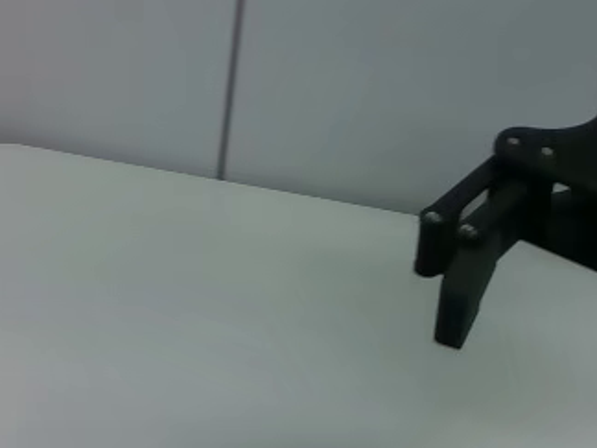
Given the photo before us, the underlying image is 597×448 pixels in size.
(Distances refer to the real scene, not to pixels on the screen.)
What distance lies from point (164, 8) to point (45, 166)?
0.454 feet

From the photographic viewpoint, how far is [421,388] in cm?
56.9

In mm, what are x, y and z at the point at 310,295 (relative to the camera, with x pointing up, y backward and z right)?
(-42, -649, 7)

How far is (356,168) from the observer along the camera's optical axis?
792 millimetres

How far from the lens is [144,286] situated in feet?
2.078

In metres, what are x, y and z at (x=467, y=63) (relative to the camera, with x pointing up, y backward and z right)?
(0.106, -0.752, 0.111)

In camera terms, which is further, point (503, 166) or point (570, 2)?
point (570, 2)

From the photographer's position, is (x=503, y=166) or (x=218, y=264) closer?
(x=503, y=166)

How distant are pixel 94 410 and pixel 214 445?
5.9cm

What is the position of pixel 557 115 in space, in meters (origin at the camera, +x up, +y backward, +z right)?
(0.072, -0.755, 0.170)

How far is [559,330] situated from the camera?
650 millimetres

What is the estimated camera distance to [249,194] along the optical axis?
0.784 metres

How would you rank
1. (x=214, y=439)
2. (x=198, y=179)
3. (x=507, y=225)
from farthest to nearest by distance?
1. (x=198, y=179)
2. (x=214, y=439)
3. (x=507, y=225)

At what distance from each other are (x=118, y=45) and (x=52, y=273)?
221 mm

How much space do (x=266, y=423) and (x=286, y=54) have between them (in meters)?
0.327

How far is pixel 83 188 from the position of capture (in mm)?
756

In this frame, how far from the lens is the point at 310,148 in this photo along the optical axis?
79.3cm

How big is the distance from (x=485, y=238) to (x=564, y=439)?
0.226 m

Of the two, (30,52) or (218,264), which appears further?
(30,52)

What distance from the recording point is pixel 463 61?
0.753m

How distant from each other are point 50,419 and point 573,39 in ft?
1.395

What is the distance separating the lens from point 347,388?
56.0 centimetres

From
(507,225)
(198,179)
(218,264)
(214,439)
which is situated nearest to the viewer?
(507,225)
